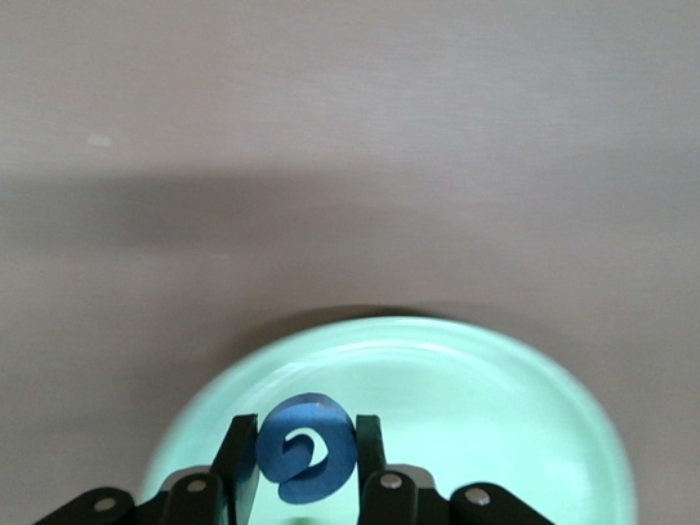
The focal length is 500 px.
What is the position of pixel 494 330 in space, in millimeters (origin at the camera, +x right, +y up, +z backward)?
(61, -29, -214)

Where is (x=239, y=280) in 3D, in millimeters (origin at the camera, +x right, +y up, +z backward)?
(-45, -7, -204)

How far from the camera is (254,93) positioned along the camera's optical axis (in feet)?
0.624

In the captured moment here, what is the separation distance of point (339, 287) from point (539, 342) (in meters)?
0.089

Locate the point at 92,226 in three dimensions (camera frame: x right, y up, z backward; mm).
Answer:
(-104, 14, -197)

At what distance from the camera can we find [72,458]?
0.705ft

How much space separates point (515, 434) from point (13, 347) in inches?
8.53

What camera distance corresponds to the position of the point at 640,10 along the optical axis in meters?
0.191

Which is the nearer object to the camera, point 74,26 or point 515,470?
point 74,26

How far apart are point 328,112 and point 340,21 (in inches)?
1.33

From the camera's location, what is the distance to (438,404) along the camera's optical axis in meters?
0.214

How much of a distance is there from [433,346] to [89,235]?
146mm

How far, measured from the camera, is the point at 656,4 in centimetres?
19.1

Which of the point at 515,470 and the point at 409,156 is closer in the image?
the point at 409,156

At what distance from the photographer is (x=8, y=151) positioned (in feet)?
0.622

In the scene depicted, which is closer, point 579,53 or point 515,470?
point 579,53

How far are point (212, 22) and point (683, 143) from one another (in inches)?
7.56

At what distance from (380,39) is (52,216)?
0.481 feet

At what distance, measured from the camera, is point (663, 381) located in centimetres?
22.2

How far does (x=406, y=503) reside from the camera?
10.9 centimetres

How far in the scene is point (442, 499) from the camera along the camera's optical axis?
0.118 meters
